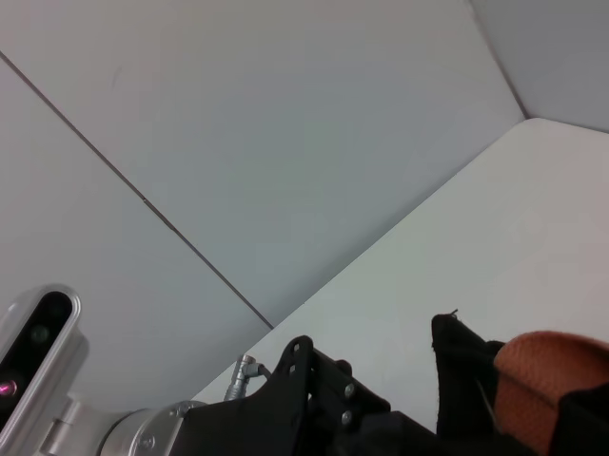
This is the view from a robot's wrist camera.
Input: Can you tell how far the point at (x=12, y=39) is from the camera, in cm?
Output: 50.1
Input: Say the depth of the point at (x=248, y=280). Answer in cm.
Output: 67.0
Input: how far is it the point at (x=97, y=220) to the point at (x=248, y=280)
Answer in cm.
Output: 18.0
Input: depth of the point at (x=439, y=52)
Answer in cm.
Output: 64.3
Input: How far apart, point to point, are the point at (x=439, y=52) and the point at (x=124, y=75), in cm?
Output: 33.6
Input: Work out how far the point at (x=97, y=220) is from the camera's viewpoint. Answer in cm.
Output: 58.5
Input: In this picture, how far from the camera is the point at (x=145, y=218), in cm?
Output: 60.0
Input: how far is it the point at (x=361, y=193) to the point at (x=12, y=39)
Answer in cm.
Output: 38.2
